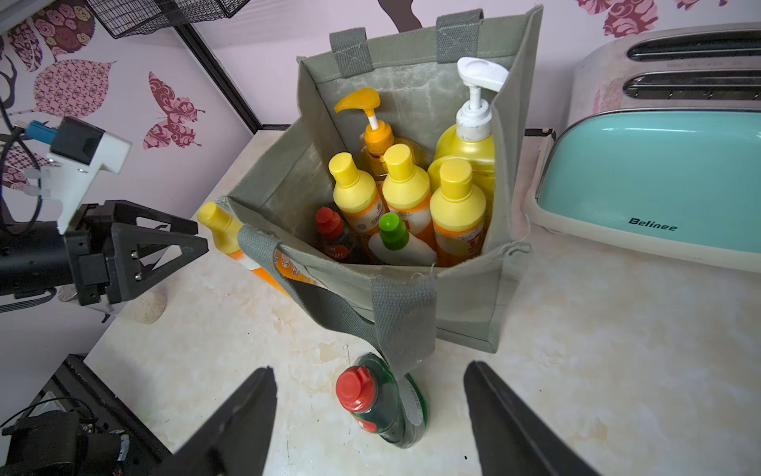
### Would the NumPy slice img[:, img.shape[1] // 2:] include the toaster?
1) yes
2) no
1

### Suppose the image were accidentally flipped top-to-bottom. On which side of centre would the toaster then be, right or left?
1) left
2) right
2

